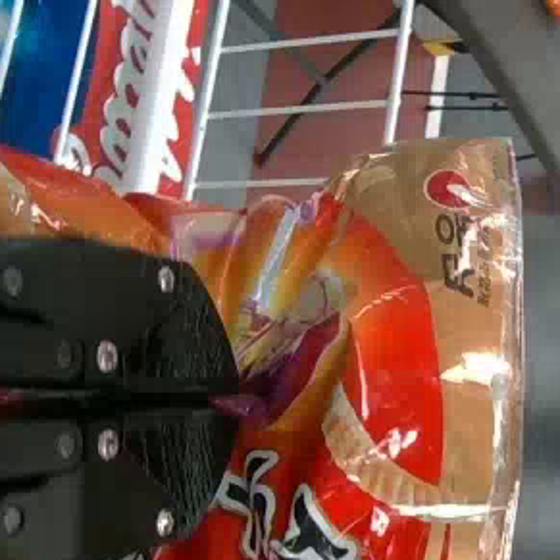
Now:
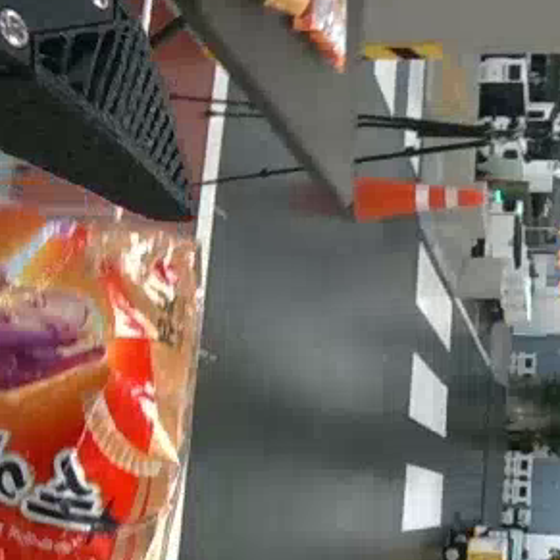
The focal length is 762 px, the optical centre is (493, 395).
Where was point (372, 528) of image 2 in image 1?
out of view
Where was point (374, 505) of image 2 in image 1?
out of view
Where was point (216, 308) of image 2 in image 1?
hidden
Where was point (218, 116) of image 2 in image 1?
[436, 109]
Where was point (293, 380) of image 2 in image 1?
hidden
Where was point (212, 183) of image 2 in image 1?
hidden
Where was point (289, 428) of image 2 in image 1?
hidden
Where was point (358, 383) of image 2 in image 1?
out of view
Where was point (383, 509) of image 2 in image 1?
out of view
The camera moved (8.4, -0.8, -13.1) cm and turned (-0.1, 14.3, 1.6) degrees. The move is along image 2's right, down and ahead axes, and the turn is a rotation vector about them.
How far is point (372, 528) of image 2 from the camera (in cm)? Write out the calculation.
Same point in image 1: out of view, so can't triangulate
Depth ≈ 477.4 cm
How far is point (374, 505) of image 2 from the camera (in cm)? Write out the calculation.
Same point in image 1: out of view, so can't triangulate
Depth ≈ 480.4 cm
